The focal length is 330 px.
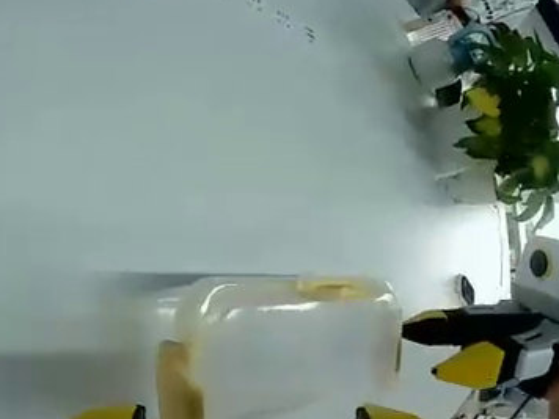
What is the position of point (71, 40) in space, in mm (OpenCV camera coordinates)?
(-128, -115, 163)

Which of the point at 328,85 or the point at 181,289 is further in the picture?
the point at 328,85

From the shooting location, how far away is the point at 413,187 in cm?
44.8

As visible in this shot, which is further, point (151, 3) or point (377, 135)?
point (377, 135)

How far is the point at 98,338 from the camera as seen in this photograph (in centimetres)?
14.8

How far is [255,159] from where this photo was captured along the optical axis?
24.8cm

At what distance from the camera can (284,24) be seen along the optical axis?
1.032 ft

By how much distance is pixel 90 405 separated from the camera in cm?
13.4

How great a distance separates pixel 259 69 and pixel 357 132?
0.464 feet

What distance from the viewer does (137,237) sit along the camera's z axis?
0.176 meters

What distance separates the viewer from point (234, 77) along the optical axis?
251 mm

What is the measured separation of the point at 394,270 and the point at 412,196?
0.122 metres

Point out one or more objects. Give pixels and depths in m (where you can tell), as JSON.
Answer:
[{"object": "white table", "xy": [69, 149], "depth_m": 0.156}, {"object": "clear plastic food container", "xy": [281, 369]}, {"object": "leafy green plant", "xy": [520, 118]}]

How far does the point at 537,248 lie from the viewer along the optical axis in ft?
0.725

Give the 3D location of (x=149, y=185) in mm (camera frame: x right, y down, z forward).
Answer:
(-76, -15, 187)

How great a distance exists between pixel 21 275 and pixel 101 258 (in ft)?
0.152

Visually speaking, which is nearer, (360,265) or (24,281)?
(24,281)

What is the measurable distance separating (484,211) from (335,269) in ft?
2.484
